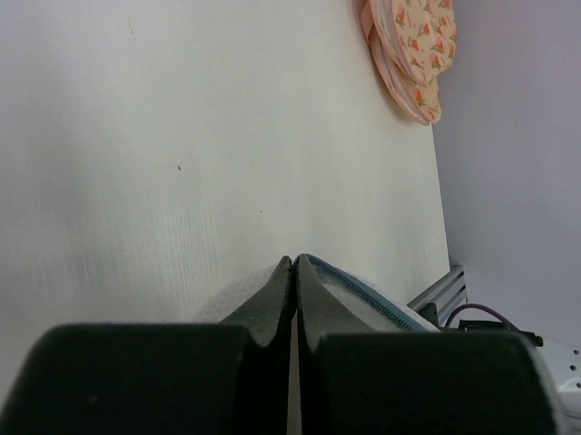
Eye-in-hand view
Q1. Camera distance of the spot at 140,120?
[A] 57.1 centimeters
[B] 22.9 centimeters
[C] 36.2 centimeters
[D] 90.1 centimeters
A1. [B]

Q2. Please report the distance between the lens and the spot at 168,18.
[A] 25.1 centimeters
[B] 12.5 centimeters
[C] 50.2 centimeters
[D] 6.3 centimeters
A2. [A]

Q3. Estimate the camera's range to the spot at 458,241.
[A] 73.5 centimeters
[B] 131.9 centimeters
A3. [A]

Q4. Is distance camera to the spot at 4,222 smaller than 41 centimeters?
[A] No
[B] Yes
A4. [B]

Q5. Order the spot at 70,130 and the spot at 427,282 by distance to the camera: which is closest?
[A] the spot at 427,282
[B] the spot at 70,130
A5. [B]

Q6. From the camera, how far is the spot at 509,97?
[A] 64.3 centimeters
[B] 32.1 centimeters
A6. [A]

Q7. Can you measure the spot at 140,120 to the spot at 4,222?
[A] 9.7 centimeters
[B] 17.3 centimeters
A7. [A]

